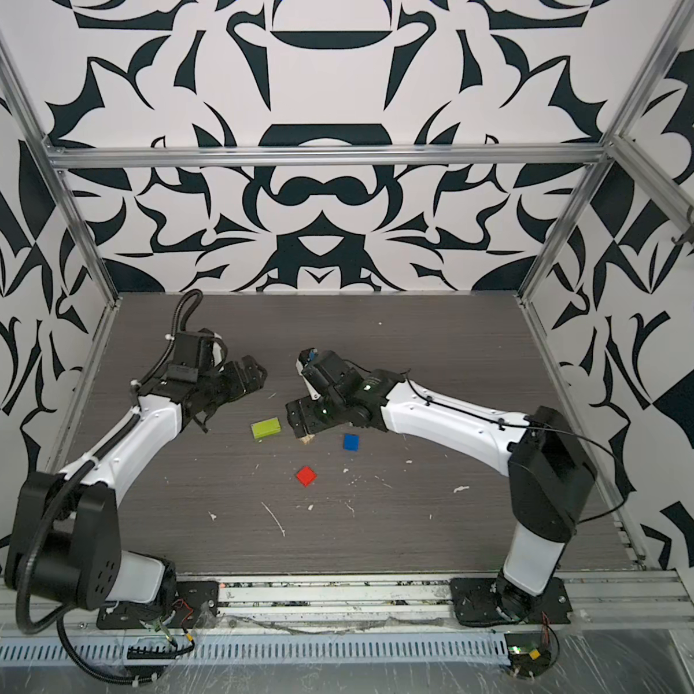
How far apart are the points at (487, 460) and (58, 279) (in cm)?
99.4
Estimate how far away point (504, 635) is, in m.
0.729
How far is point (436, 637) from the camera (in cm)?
72.6
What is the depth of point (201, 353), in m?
0.704
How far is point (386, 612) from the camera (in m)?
0.745
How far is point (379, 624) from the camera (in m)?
0.737
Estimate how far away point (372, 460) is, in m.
0.930
